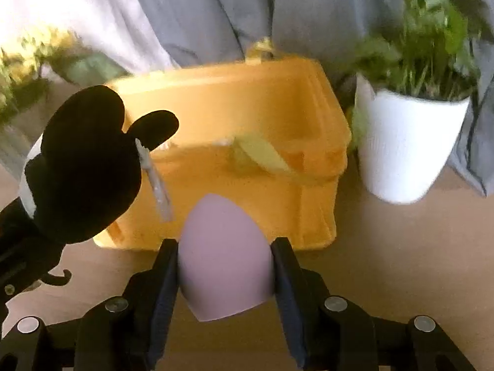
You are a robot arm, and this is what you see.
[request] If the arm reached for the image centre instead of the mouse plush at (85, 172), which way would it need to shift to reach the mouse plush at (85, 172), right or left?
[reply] Left
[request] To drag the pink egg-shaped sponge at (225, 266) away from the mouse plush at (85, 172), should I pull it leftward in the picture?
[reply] No
